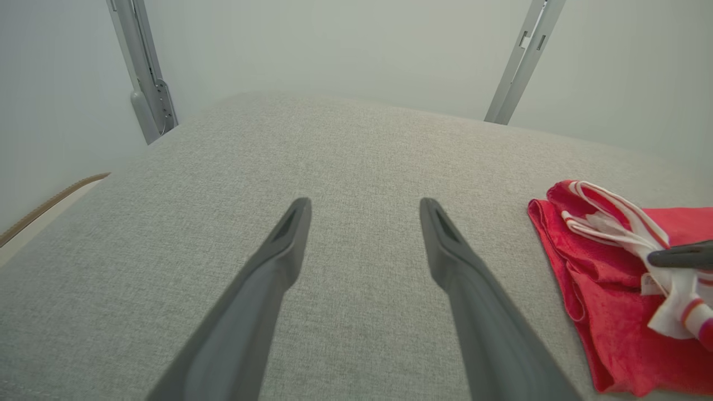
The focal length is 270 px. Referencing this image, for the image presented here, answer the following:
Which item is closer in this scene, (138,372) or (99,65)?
(138,372)

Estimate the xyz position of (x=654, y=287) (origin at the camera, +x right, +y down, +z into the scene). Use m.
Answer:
(0.219, 0.070, 0.185)

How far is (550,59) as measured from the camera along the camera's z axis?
679 mm

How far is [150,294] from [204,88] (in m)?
0.80

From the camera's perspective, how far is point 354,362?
0.17m

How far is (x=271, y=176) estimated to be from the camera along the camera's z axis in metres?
0.28

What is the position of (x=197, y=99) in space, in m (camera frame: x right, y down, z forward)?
(-0.495, -0.289, 0.833)

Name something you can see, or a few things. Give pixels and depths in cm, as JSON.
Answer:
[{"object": "garment", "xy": [601, 311], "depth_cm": 18.7}]

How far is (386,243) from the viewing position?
0.748ft

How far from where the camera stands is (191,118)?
40.4 centimetres

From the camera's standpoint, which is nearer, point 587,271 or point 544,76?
point 587,271

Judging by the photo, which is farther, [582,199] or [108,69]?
[108,69]

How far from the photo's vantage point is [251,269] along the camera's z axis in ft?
0.23

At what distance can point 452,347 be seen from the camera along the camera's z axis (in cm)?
17.9

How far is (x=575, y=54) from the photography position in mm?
666

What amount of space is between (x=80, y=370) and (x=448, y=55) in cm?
82.2

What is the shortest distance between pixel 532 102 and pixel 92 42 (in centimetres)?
108.1

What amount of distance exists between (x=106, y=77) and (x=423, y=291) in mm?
810
